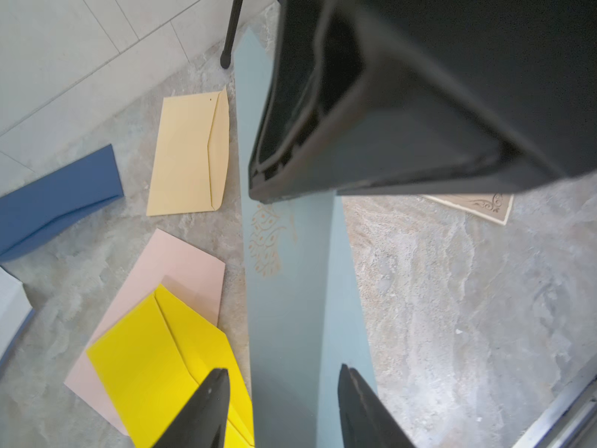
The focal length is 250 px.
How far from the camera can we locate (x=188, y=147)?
1.322 ft

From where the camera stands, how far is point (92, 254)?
0.349 m

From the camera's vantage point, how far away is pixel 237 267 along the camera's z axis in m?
0.333

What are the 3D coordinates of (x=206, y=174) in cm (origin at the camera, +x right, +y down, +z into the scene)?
(-14.4, -7.1, 38.4)

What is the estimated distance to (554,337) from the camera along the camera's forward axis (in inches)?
11.50

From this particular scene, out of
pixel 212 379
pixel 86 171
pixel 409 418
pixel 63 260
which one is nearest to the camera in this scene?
pixel 212 379

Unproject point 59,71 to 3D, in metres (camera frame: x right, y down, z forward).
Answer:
(-0.374, -0.223, 0.381)

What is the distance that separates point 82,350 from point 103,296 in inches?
2.58

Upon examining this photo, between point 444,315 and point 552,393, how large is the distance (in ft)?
0.397

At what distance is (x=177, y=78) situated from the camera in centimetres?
46.0

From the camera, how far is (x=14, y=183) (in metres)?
0.397

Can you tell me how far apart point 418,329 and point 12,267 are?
0.577 meters

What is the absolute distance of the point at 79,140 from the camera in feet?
1.389

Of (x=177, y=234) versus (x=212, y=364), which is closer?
(x=212, y=364)

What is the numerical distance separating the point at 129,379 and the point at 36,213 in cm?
29.7

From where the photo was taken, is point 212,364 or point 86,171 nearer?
point 212,364

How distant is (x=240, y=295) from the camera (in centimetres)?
32.0

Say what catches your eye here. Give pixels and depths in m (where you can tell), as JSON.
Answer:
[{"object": "yellow envelope", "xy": [153, 369], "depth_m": 0.292}, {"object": "grey-blue envelope", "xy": [286, 302]}, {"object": "tan envelope", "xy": [185, 155], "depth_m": 0.398}, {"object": "pink envelope", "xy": [173, 271], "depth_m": 0.335}]
